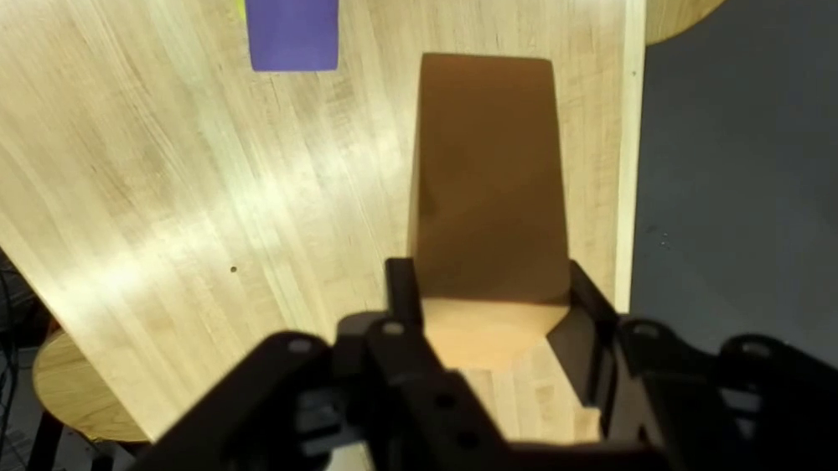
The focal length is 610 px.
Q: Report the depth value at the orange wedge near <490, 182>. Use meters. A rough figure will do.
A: 0.16 meters
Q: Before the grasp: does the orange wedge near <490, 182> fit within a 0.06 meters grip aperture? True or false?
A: true
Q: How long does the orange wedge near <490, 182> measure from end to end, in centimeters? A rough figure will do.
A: 9 centimeters
